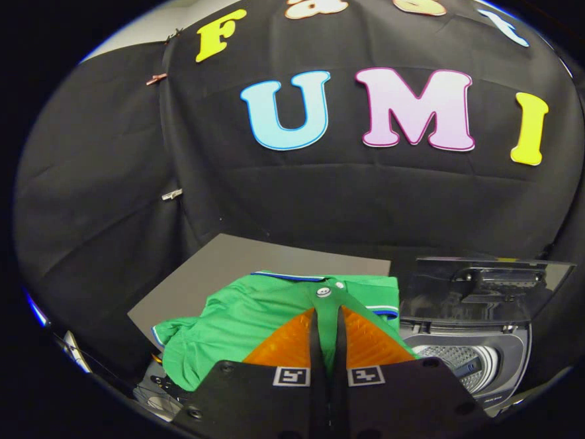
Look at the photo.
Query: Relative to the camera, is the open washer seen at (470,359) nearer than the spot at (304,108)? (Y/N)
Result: Y.
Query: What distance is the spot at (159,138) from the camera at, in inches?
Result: 30.5 in.
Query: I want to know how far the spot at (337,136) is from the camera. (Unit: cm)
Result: 63.4 cm.
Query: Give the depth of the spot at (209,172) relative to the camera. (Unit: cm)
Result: 89.5 cm.
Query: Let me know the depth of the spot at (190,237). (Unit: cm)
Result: 99.1 cm.
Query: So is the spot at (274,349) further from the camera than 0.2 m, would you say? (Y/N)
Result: N.
